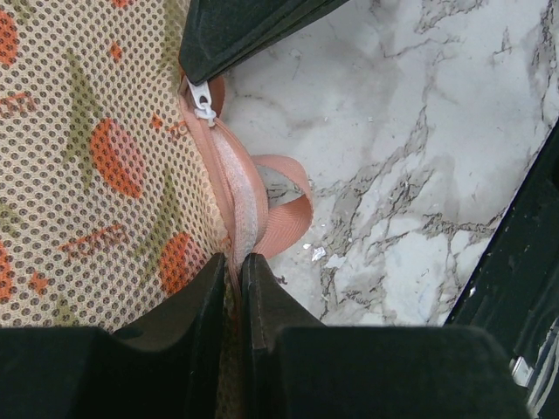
| the spot at pixel (362, 291) depth from viewpoint | 21.0 cm |
| farther object (the spot at pixel (282, 133) | the spot at pixel (272, 332)) | The spot at pixel (282, 133) |
| lens-to-spot at pixel (129, 228) distance | 13.5 cm |
